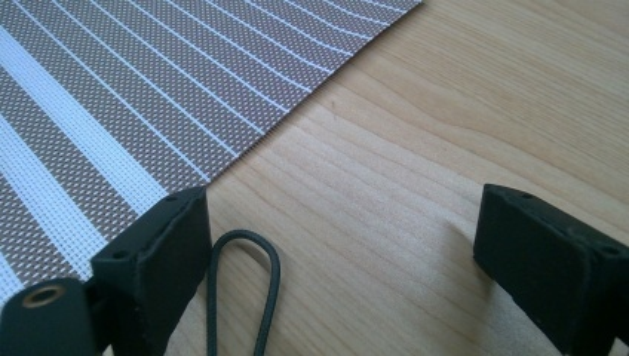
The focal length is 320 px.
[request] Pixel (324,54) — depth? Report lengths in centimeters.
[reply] 15.1
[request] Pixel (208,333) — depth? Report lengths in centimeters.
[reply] 9.1
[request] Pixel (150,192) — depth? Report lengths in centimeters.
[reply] 11.7
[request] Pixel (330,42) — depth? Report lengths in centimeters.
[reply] 15.5
